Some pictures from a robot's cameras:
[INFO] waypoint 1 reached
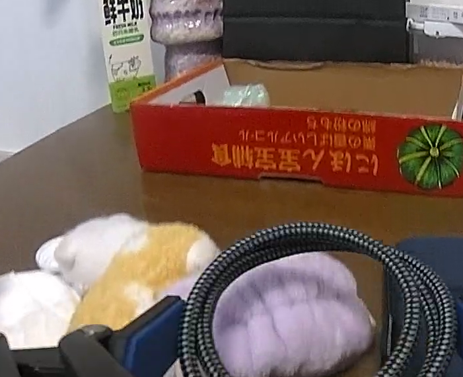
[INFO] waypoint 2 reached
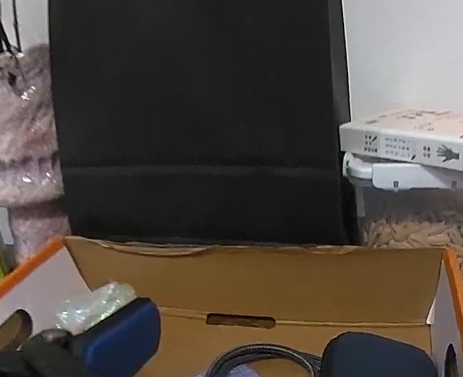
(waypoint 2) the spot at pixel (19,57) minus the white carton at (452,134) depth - 100 millimeters
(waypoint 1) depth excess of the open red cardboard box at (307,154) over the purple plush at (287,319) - 232 millimeters
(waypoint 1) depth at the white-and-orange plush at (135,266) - 243 millimeters
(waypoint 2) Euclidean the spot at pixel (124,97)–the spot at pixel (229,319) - 202 millimeters
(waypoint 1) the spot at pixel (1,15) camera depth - 981 millimeters
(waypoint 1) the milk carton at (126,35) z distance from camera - 692 millimeters
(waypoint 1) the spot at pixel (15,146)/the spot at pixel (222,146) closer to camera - the spot at pixel (222,146)
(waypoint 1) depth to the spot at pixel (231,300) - 198 millimeters
